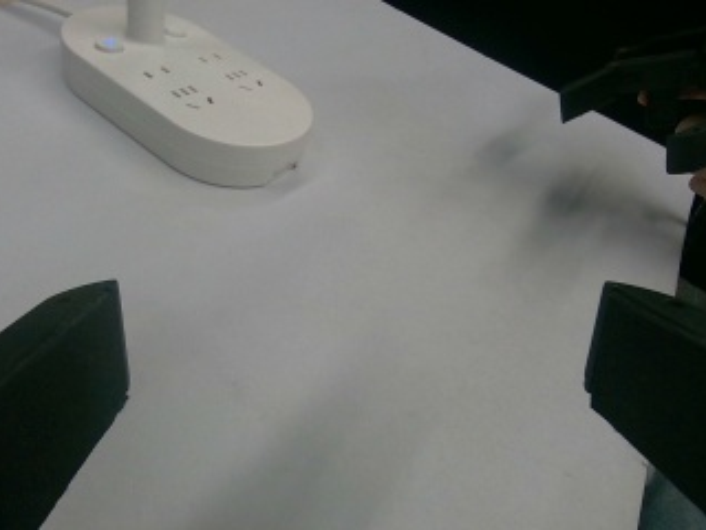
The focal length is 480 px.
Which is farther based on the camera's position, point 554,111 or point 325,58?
point 554,111

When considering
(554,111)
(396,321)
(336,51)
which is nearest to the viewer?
(396,321)

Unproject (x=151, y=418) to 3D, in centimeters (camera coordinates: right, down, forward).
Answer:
(-7.6, 5.8, 17.4)

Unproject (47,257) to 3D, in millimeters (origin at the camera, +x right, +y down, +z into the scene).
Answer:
(-138, -4, 205)

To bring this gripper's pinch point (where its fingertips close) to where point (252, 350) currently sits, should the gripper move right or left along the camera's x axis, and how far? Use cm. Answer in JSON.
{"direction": "left", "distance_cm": 4.4}

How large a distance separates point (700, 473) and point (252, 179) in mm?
242

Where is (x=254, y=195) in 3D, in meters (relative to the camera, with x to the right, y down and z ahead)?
(-0.058, -0.041, 0.277)

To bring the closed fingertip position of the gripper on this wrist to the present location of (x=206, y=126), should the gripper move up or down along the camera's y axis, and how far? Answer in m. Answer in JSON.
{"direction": "up", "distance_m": 0.083}

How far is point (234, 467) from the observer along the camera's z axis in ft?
0.569

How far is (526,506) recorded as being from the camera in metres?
0.203

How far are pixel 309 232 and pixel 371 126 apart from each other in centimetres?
14.0

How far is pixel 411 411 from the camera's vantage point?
215 millimetres

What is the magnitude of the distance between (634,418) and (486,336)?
182 mm

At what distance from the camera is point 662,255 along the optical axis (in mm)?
378

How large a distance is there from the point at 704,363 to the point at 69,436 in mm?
92

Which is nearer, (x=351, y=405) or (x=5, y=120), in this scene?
(x=351, y=405)

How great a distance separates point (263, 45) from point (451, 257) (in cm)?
25.8

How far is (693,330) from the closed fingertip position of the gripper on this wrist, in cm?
6.4

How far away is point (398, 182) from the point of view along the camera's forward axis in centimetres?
33.3

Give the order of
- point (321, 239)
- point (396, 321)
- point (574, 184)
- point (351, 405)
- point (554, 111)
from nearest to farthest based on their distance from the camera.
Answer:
point (351, 405) → point (396, 321) → point (321, 239) → point (574, 184) → point (554, 111)

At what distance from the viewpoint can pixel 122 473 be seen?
0.159 metres

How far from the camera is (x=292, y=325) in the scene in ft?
0.737

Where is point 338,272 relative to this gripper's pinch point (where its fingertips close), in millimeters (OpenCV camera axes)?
(-8, -3, 144)

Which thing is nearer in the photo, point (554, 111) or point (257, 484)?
point (257, 484)

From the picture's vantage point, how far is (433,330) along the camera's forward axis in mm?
252

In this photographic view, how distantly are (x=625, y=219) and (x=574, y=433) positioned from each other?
8.92 inches

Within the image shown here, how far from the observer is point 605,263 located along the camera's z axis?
345mm
